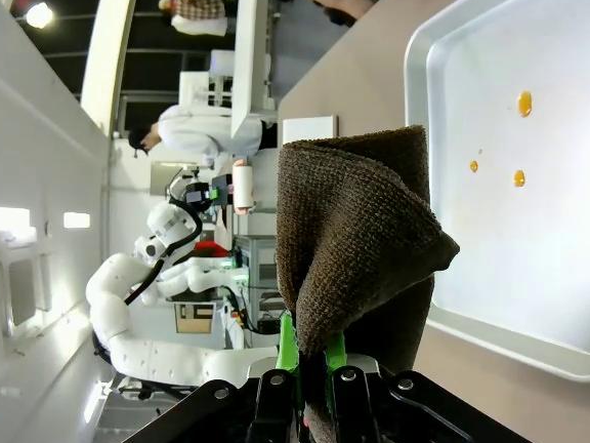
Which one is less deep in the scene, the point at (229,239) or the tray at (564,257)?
the tray at (564,257)
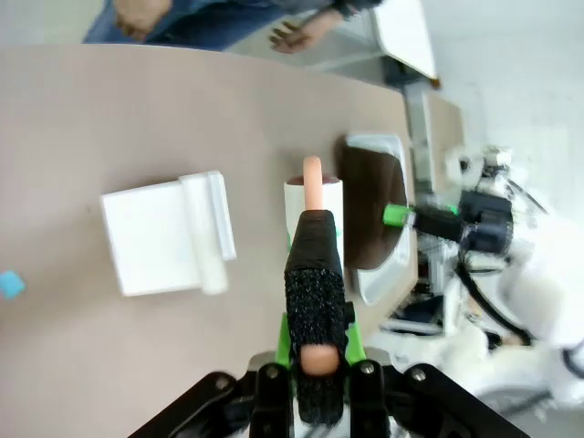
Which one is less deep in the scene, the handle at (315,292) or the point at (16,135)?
the handle at (315,292)
